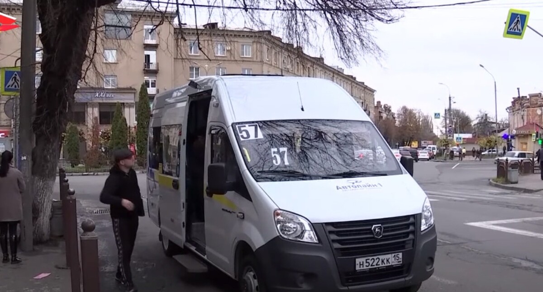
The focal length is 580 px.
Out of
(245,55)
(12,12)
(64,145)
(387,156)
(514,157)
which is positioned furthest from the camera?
(64,145)

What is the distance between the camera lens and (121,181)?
7.28 meters

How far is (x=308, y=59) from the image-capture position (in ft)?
37.2

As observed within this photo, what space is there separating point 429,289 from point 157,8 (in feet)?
20.6

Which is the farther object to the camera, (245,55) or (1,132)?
(1,132)

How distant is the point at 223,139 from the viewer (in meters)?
6.72

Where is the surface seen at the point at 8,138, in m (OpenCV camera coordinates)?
(-23.72, -0.67, 52.25)

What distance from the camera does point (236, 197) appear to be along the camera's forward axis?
6.16 meters

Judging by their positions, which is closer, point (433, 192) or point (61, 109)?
point (61, 109)

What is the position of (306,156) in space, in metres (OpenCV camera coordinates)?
(0.38, 0.11, 6.39)

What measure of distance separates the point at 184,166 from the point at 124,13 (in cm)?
530

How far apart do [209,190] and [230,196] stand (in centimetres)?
32

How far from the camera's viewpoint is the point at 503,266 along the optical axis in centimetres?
861

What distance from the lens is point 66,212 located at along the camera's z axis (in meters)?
8.35

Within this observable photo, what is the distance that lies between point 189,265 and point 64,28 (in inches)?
190

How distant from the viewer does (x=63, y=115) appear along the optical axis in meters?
10.6

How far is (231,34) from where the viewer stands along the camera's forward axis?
11.3m

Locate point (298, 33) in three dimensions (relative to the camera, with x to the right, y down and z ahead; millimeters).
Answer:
(495, -2034, 10484)

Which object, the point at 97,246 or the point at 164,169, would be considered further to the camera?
the point at 164,169

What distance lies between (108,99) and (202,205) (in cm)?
5681

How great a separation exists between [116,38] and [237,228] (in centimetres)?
740

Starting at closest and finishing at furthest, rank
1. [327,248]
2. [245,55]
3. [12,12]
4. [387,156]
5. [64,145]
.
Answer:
[327,248] → [387,156] → [245,55] → [12,12] → [64,145]

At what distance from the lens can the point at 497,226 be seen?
12.7 meters
